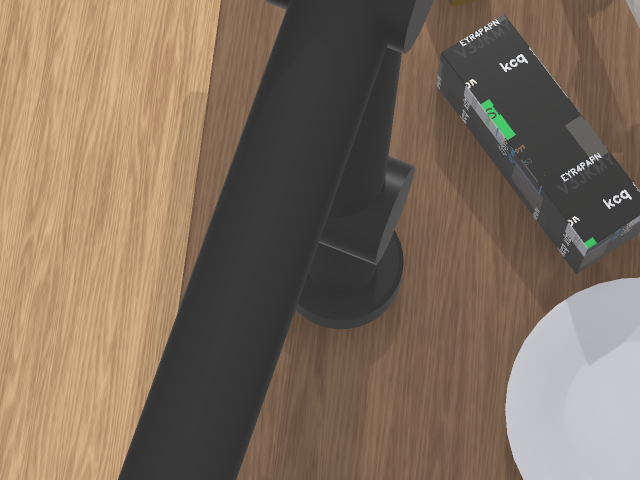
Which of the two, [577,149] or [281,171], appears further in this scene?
[577,149]

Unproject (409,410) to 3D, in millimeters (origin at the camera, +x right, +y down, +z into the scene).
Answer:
(74, 141, 1411)

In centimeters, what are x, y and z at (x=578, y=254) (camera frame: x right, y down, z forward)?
(21.3, 1.2, 141.1)

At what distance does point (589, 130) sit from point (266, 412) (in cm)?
35.5

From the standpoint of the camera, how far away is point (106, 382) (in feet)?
6.862

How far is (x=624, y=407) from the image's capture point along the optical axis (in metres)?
1.406

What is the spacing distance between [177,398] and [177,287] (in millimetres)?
1231

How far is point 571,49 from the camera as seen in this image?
1.514 metres

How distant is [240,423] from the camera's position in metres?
0.910

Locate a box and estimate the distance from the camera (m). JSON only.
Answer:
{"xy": [540, 143], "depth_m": 1.412}

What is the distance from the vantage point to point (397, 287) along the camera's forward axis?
1.417m

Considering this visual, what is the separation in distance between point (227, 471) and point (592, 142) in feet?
1.997

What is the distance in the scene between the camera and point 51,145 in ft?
7.192

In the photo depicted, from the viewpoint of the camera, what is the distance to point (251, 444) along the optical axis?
1403 millimetres

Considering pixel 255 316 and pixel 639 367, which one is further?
pixel 639 367

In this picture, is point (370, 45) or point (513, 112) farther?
point (513, 112)

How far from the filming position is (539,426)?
139.4cm

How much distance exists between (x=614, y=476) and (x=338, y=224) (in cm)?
33.9
